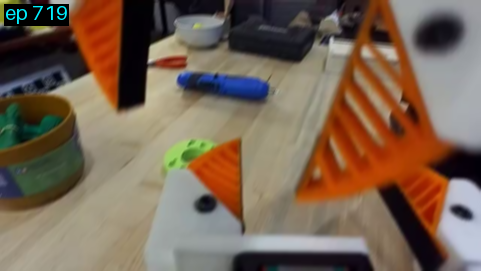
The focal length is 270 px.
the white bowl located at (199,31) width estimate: 14.4 centimeters
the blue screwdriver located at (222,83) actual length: 20.9 centimeters
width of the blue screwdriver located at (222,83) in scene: 4.6 centimeters
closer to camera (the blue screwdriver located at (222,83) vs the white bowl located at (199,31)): The blue screwdriver
